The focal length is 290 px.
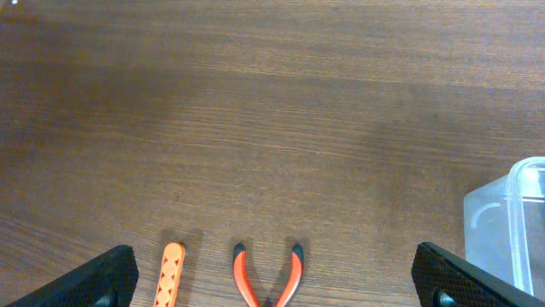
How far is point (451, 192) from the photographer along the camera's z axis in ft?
1.011

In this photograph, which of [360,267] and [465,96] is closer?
[360,267]

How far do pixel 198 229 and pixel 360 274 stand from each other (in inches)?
7.08

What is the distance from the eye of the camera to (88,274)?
2.86 inches

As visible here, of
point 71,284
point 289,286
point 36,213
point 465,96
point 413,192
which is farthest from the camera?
point 36,213

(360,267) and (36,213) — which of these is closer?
(360,267)

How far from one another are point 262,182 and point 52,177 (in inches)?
10.68

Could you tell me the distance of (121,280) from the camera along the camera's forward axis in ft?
0.285

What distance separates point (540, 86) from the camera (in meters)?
0.333

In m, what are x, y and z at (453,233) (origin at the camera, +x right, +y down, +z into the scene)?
(0.187, 0.082, 0.295)

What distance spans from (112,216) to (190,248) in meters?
0.107

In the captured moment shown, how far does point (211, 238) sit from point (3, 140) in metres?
0.330

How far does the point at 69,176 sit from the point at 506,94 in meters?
0.543

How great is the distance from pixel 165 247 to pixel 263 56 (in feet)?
0.875

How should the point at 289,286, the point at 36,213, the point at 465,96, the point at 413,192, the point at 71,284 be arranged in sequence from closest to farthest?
1. the point at 71,284
2. the point at 289,286
3. the point at 413,192
4. the point at 465,96
5. the point at 36,213

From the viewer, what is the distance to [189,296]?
0.309 meters

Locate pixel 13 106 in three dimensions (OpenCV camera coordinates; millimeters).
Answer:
(-368, -66, 421)

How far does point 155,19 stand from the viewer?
1.443 ft

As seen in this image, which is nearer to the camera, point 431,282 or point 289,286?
point 431,282

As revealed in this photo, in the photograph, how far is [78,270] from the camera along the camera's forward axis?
74mm

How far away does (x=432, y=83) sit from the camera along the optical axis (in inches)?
13.81

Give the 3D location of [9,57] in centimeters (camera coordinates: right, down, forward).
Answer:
(-40.1, -14.7, 45.2)

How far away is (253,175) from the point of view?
34.3 centimetres
